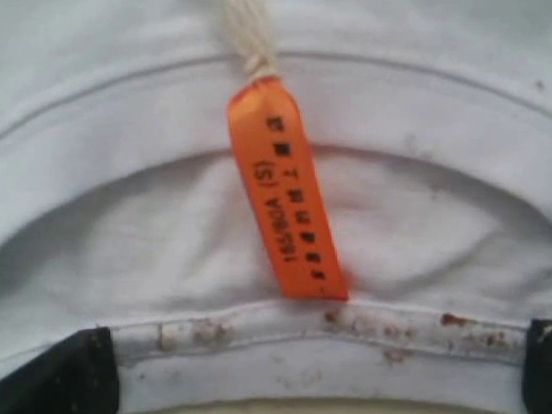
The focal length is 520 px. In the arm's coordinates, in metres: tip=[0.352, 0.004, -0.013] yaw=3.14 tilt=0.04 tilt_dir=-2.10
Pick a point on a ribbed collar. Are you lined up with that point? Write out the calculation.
Ribbed collar: at (326, 355)
Going straight down, the gripper lands at: (319, 359)
Error right in the picture ≈ 0.002 m
Error up in the picture ≈ 0.001 m
Picture right, in the arm's axes = (cos(yaw), sin(yaw)) = (cos(3.14), sin(3.14)) = (-1.000, 0.002)
Picture up, in the arm's axes = (-sin(yaw), cos(yaw)) = (-0.002, -1.000)
Move = error right · picture right + error up · picture up = 0.002 · (-1.000, 0.002) + 0.001 · (-0.002, -1.000) = (-0.002, -0.001) m
Goal = tip + move = (0.352, 0.004) + (-0.002, -0.001) = (0.350, 0.003) m
Distance to move = √((-0.002)² + (-0.001)²) = 0.002 m
Lined up (within 0.02 m)? 0.002 < 0.02, so yes
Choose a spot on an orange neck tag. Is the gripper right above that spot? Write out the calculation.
Orange neck tag: at (286, 189)
Going straight down, the gripper lands at: (319, 359)
Error right in the picture ≈ -0.007 m
Error up in the picture ≈ 0.044 m
Picture right, in the arm's axes = (cos(yaw), sin(yaw)) = (cos(3.14), sin(3.14)) = (-1.000, 0.002)
Picture up, in the arm's axes = (-sin(yaw), cos(yaw)) = (-0.002, -1.000)
Move = error right · picture right + error up · picture up = -0.007 · (-1.000, 0.002) + 0.044 · (-0.002, -1.000) = (0.007, -0.044) m
Goal = tip + move = (0.352, 0.004) + (0.007, -0.044) = (0.359, -0.040) m
Distance to move = √(0.007² + (-0.044)²) = 0.045 m
Lined up (within 0.02 m)? 0.045 ≥ 0.02, so no
